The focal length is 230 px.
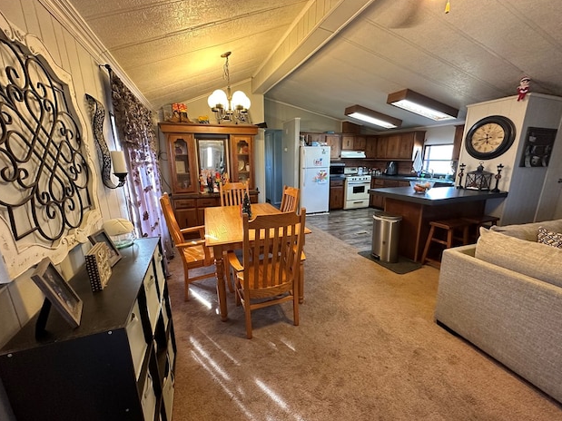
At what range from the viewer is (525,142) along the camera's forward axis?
10.1ft

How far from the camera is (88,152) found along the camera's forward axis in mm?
1295

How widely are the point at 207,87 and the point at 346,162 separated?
13.8 ft

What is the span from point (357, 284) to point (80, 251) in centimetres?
244

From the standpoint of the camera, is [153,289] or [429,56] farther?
[429,56]

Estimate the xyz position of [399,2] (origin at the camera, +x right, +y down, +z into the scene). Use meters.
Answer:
(0.97, -1.72, 1.95)

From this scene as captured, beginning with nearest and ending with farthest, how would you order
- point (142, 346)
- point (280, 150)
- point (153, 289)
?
point (142, 346) → point (153, 289) → point (280, 150)

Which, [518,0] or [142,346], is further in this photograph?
[518,0]

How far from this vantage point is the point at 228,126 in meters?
3.86

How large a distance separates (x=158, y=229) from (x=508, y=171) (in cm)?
468

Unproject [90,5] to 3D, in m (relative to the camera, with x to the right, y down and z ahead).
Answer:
(-0.97, -1.04, 1.17)

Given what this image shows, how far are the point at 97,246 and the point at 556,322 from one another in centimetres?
236

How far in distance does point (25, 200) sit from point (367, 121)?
5980 mm

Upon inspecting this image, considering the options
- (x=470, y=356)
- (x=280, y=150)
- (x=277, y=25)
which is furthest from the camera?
(x=280, y=150)

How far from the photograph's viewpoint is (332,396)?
1393 mm

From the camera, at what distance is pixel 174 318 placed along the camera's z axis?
2.07 meters

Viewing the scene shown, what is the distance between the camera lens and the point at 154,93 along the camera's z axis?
295cm

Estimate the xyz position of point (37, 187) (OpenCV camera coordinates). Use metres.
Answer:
(-0.92, -0.09, 0.88)

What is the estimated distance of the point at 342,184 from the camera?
5992 millimetres

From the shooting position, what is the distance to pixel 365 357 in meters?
1.66

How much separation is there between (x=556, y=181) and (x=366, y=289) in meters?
3.64

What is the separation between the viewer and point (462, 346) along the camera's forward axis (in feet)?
5.73

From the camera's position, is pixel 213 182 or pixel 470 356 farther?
pixel 213 182
